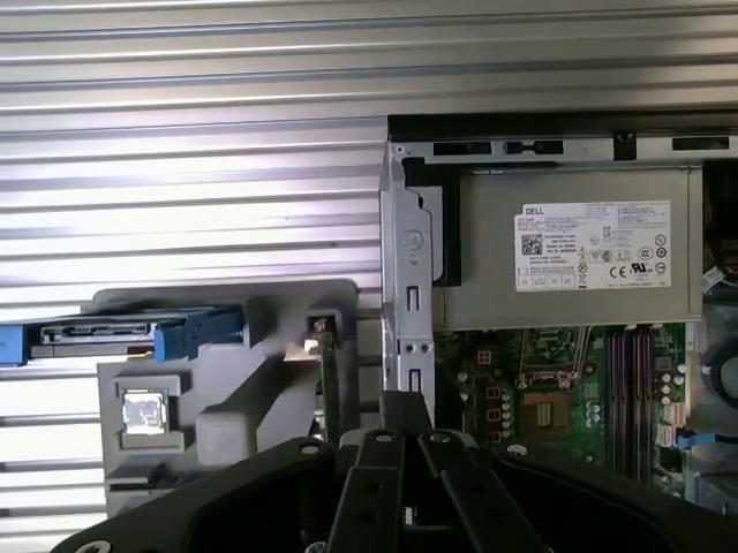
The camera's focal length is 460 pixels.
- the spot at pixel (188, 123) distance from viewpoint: 371 millimetres
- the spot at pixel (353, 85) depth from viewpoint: 369 millimetres
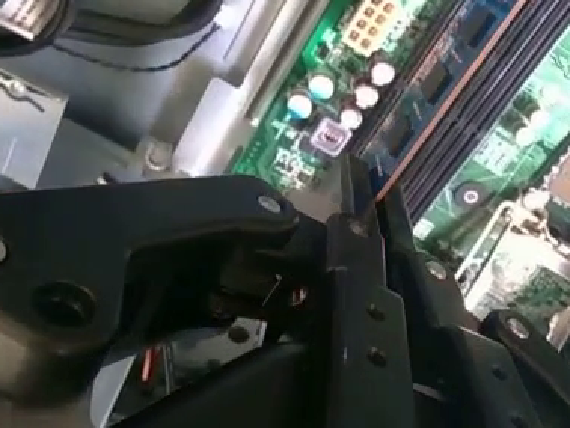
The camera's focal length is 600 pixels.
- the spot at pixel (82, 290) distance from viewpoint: 74 millimetres
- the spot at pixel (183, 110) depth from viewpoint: 226 millimetres
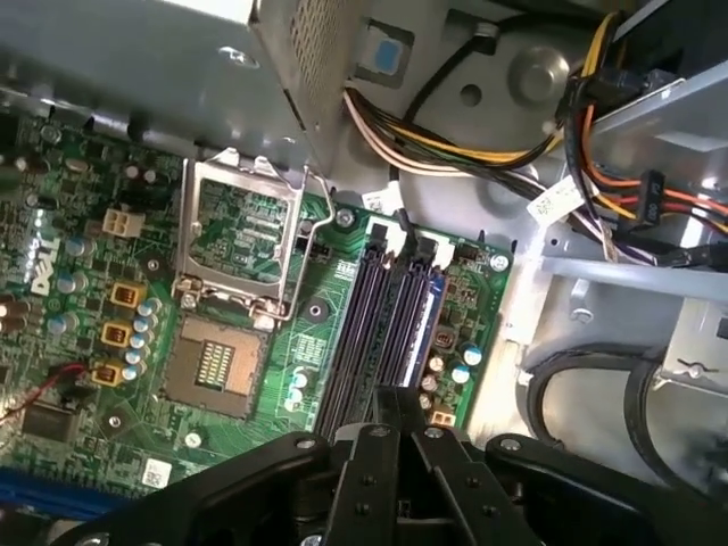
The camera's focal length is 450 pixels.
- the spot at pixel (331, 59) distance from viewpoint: 129 millimetres
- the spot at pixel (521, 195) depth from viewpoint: 200 millimetres
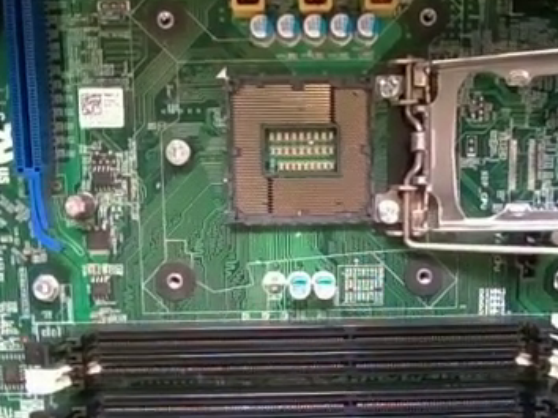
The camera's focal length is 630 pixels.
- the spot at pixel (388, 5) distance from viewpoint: 178 millimetres
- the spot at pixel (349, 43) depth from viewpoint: 185 millimetres
